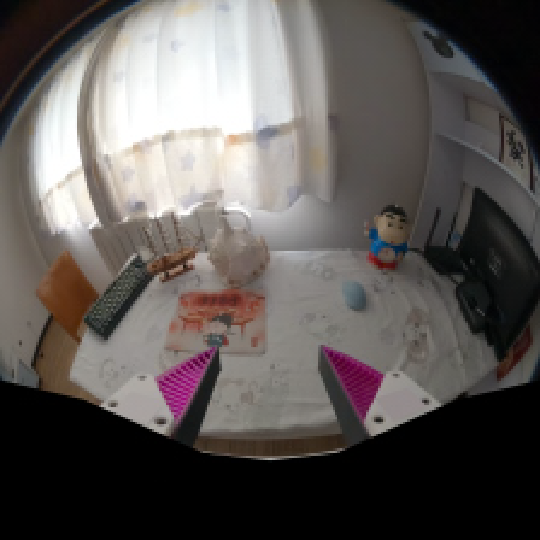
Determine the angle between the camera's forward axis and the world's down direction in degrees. 48°
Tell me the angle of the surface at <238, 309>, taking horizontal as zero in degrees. 3°
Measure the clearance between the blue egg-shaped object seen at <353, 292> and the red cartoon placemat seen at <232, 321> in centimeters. 23 cm
